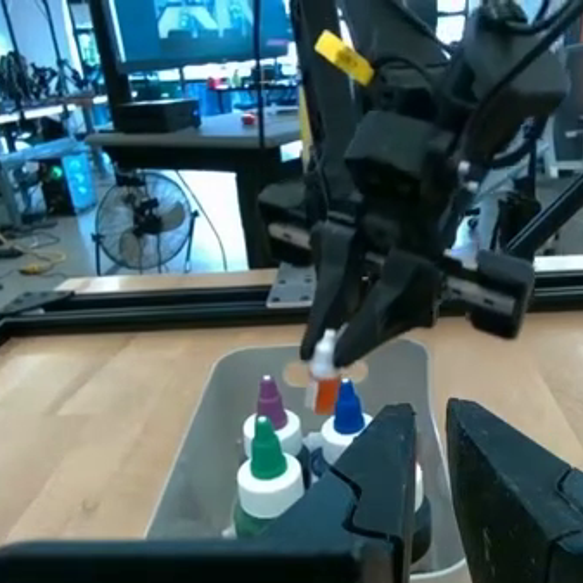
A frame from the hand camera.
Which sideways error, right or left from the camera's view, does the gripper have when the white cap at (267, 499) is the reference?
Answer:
right
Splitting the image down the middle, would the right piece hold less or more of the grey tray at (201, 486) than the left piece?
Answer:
less
